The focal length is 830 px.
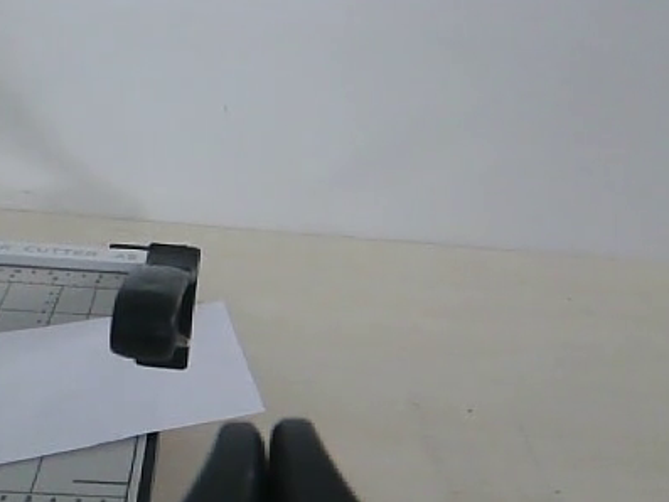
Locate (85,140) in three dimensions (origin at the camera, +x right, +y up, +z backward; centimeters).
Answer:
(-18.8, 8.4, -61.7)

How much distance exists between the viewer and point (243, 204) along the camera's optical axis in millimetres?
651

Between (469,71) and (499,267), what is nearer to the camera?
(469,71)

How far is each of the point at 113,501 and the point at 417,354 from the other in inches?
9.70

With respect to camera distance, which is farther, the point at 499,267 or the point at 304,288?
the point at 499,267

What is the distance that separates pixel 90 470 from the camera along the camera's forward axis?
35.3 cm

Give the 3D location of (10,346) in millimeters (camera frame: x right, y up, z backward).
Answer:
(-168, -50, -421)

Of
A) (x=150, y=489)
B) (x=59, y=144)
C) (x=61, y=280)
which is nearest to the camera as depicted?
(x=150, y=489)

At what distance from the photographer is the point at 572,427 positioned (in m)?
0.49

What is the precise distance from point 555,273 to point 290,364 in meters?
0.26

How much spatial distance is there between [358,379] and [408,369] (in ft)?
0.12

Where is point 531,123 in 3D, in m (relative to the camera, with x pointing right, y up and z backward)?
(0.145, 0.094, -0.632)

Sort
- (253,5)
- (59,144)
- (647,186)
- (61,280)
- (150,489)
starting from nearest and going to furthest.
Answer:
(150,489) < (61,280) < (253,5) < (59,144) < (647,186)

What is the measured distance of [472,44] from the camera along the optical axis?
0.60 meters

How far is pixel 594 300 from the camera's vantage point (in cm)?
63.5

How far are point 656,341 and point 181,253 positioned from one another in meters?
0.41

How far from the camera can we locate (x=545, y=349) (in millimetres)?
563

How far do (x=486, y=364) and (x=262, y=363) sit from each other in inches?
5.66

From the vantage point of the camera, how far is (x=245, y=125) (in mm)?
619

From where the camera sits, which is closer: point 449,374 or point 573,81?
point 449,374

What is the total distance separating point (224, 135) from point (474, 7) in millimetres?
199

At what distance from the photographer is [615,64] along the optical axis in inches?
24.14

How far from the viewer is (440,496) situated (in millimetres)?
424
